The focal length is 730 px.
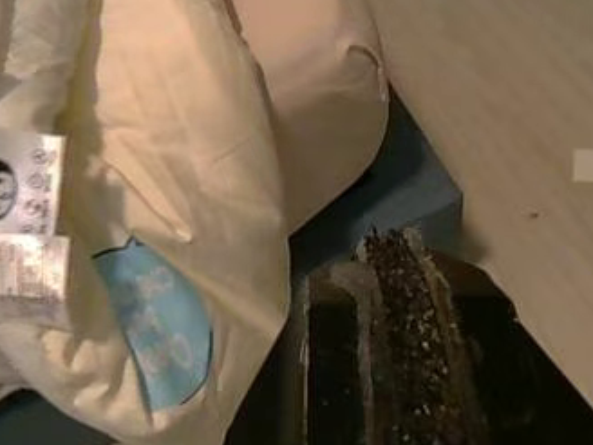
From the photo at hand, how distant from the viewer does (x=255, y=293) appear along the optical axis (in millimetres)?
454

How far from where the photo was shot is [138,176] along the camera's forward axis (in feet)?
1.352

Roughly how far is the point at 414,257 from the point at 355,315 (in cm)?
1.4

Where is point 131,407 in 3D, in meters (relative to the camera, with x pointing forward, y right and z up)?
(0.403, -0.089, -0.100)

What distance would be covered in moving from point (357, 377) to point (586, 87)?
98.6cm

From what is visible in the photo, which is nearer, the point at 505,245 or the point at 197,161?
the point at 197,161

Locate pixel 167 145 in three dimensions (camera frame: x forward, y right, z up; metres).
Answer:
(0.430, -0.075, 0.044)

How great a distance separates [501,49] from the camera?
1035 mm

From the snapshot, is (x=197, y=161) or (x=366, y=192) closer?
(x=197, y=161)

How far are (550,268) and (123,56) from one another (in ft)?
1.943

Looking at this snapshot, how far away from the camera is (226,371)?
1.422ft

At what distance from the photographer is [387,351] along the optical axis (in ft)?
0.241

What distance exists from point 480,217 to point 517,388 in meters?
0.855

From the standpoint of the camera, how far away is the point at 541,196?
899 millimetres

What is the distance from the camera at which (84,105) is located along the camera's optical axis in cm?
41.2

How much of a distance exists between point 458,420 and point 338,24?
47.8cm

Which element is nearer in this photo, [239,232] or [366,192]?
[239,232]

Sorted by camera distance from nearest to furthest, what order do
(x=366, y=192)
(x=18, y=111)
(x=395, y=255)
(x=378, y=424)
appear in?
(x=378, y=424)
(x=395, y=255)
(x=18, y=111)
(x=366, y=192)

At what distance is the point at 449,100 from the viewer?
1007mm

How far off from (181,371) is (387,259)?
34.2 cm

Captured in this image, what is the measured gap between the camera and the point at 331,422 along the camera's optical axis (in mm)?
67

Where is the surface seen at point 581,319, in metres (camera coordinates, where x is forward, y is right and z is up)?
(0.819, 0.317, -0.108)

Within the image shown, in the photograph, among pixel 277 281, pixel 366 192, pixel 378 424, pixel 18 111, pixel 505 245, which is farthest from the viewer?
pixel 505 245
